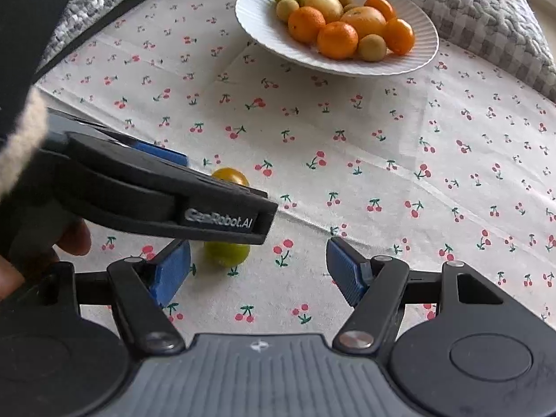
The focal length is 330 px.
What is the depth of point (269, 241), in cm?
21.2
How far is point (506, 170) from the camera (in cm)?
24.8
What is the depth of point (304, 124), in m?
0.271
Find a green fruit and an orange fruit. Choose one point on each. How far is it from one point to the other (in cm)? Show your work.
Green fruit: pixel (229, 255), depth ≈ 19.2 cm
Orange fruit: pixel (338, 40), depth ≈ 27.6 cm
Gap in the image plane ≈ 18.9 cm
Depth gap = 27.6 − 19.2 = 8.4 cm
Straight-line distance = √(gap in the image plane² + depth gap²) = √(18.9² + 8.4²) = 20.7 cm
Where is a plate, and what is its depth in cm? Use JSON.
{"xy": [256, 16], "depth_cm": 31.2}
